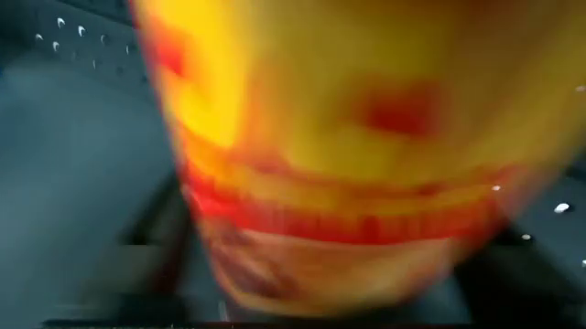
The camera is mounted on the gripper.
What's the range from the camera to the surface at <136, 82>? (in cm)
23.2 cm or so.

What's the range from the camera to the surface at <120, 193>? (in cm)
Close to 18.3 cm.

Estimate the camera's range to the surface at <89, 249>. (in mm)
About 155 mm from the camera.

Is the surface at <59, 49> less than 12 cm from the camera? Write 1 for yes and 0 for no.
0

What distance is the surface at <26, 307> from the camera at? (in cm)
About 13.3 cm.

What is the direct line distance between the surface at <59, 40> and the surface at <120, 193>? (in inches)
6.7 in or so.

